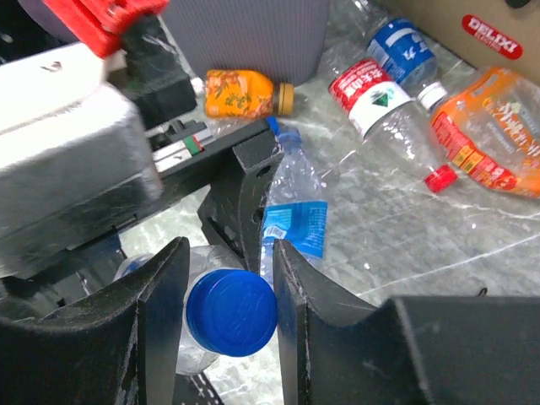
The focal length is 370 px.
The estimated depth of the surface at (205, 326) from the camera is 12 centimeters.
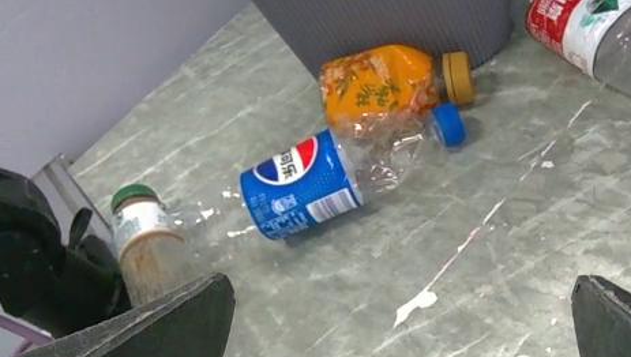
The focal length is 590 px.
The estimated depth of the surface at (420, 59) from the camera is 45 centimeters.
